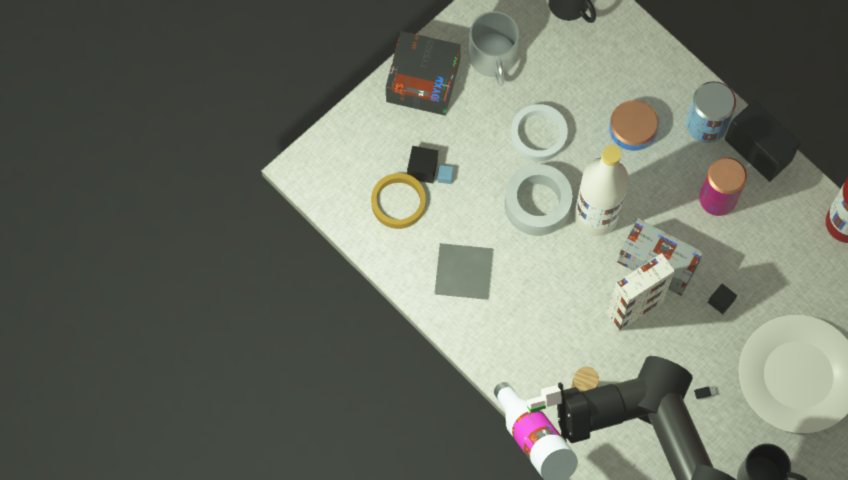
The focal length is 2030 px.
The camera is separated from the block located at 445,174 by 3.53 metres.
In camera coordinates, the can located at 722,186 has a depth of 3.42 metres.
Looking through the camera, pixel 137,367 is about 4.20 metres away.
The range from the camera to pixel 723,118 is 3.47 metres.
